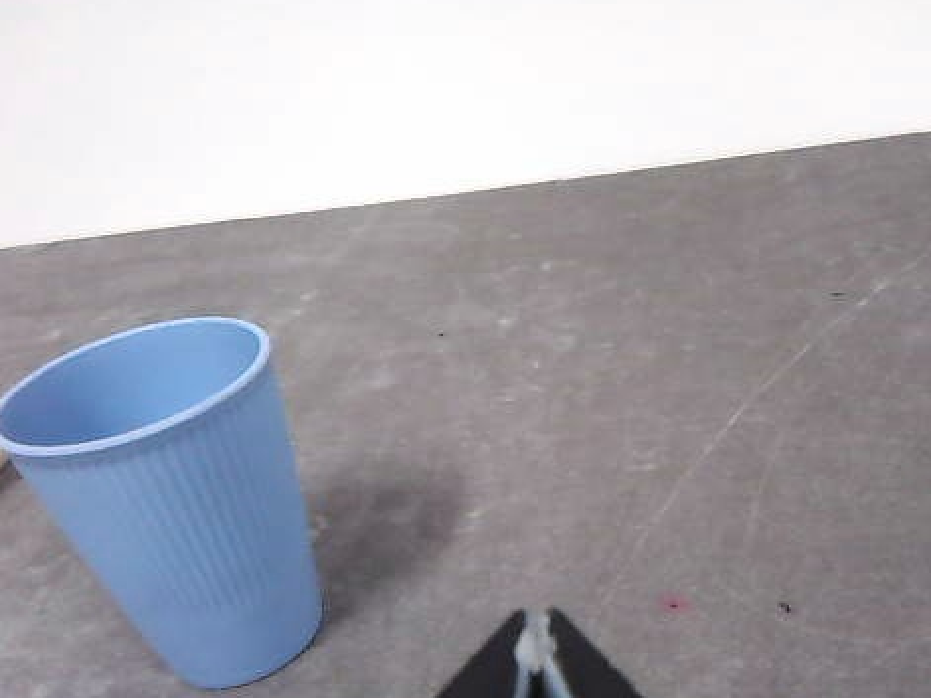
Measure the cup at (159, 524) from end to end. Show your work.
Physical size ~ 12.1 cm
Endpoints: (119, 336), (194, 686)
Size in the image = sqrt((194 - 119)**2 + (686 - 336)**2) = 358 px
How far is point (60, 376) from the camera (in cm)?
28.9
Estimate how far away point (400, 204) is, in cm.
74.3
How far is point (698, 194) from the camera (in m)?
0.643
